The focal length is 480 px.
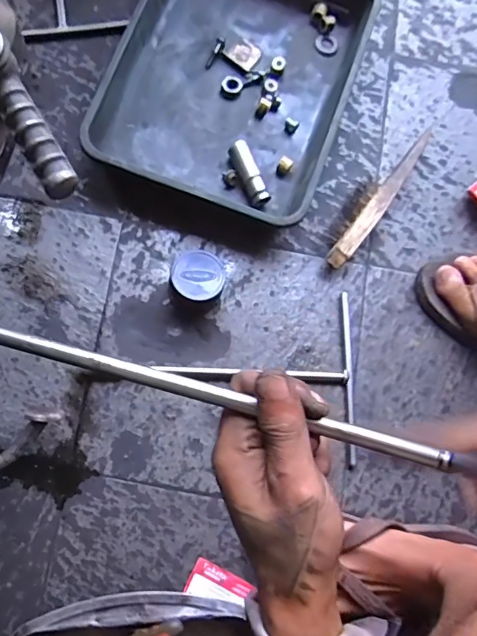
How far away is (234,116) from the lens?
0.63m

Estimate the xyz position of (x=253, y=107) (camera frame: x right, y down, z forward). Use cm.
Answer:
(1.1, -25.7, 64.2)

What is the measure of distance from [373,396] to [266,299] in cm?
16.4

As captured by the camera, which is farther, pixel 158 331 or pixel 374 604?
pixel 158 331

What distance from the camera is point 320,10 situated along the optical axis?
689 mm

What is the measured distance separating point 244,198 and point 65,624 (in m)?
0.50

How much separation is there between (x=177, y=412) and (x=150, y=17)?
491 mm

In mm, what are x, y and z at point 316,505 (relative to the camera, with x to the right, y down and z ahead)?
(35, 89, 228)

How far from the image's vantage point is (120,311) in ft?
1.81

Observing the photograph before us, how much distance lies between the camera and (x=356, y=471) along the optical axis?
21.22 inches

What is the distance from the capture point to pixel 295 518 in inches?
8.93

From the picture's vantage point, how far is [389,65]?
2.325 feet

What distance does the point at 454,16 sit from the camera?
2.434ft

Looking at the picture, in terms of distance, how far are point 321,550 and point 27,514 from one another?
0.37m

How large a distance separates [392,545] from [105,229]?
1.504 feet

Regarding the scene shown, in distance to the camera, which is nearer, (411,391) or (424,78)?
(411,391)

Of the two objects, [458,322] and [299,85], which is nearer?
[458,322]

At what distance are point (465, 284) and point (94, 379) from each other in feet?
1.41

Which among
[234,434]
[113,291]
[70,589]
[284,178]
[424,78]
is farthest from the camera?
[424,78]

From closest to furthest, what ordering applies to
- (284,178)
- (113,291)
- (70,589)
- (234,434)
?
(234,434)
(70,589)
(113,291)
(284,178)

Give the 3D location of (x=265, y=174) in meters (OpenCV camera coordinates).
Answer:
(0.026, -0.173, 0.631)

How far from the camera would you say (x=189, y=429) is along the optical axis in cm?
52.7

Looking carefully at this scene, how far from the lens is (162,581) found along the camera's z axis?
475mm
